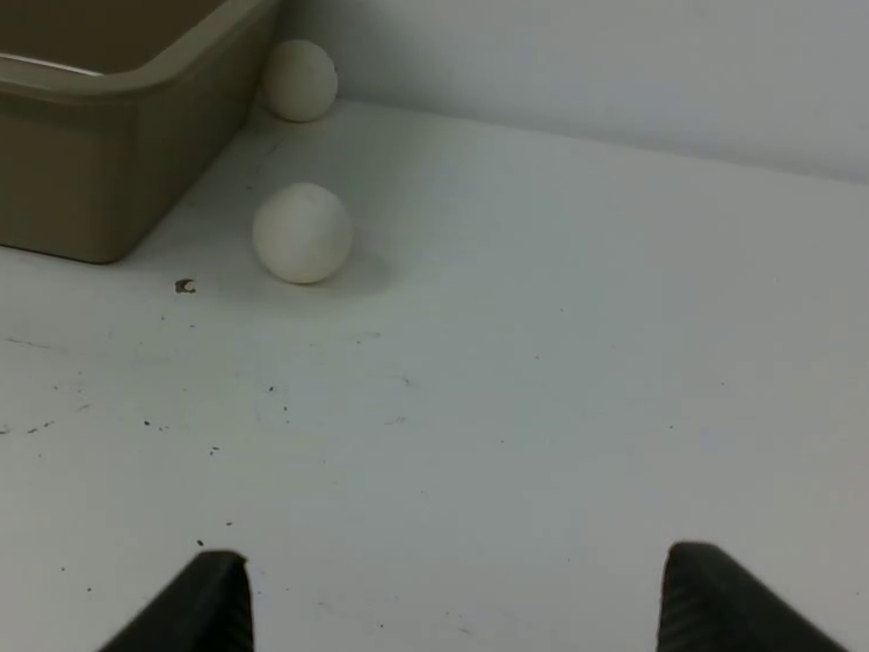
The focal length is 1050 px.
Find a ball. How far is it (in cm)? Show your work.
Position in the image: (302, 221)
Opposite edges: (252, 233), (352, 233)
Span in pixels = 352 - 252 = 100 px
True span ≈ 3.9 cm
Distance from the camera = focal length · true span / span in pixels = 1050 · 3.9 / 100 = 41.0 cm
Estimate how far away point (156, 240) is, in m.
0.446
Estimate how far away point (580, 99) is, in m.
0.575
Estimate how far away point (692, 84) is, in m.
0.560
